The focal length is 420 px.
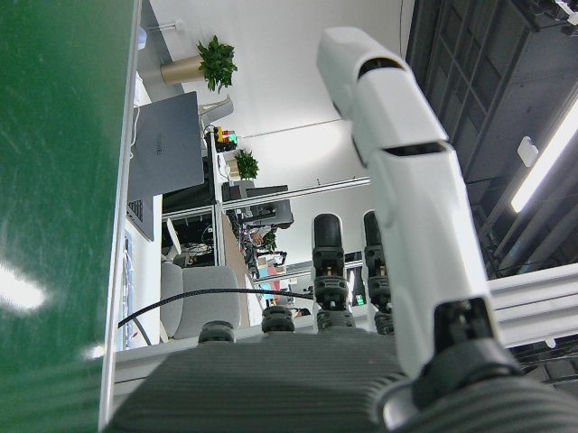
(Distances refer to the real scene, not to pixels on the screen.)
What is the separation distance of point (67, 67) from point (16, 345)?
8.35 inches

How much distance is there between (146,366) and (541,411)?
0.388 metres

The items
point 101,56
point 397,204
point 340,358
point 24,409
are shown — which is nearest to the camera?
point 340,358

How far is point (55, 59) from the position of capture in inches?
11.88

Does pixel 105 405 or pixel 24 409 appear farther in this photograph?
pixel 105 405

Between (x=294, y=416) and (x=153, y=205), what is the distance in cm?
130.0

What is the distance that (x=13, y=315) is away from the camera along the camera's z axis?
0.207 meters

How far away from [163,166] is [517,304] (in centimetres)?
89.7

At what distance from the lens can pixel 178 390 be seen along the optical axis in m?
0.109

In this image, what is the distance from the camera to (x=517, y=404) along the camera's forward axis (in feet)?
0.321

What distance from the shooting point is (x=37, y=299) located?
22.7 cm

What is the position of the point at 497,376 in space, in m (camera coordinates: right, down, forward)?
(0.049, 0.037, 0.099)

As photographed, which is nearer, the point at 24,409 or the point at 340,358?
the point at 340,358

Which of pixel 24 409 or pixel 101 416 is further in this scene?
pixel 101 416

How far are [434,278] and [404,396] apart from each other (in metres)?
0.046

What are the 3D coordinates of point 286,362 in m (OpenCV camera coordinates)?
(-0.001, 0.041, 0.119)

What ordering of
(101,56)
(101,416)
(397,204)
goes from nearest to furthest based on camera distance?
(397,204) → (101,416) → (101,56)

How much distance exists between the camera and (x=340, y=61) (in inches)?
7.20

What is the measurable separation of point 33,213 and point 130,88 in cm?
24.6

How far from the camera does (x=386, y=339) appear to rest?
13.4 centimetres

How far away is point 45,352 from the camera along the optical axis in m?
0.225

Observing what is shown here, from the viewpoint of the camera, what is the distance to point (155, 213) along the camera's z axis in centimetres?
134.5

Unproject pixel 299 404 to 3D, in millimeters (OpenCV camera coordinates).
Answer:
(2, 46, 104)
